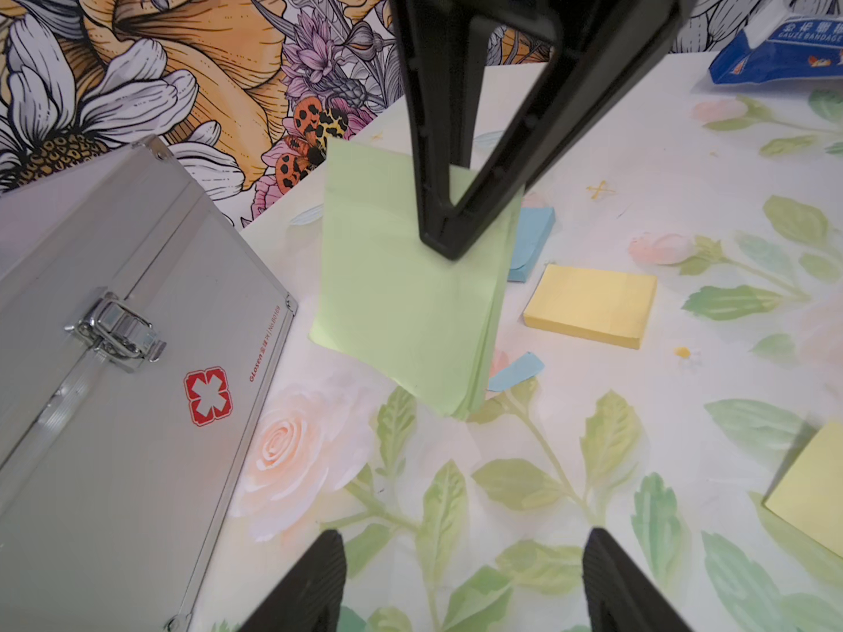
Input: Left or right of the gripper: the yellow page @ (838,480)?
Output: right
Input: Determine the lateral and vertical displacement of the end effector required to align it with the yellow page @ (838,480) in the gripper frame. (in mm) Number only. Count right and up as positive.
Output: (168, -46)
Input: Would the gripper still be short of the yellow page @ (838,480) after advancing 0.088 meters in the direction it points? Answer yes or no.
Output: No
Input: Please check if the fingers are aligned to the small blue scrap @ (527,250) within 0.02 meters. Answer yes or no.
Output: No
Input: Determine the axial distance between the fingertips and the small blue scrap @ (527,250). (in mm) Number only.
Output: 248
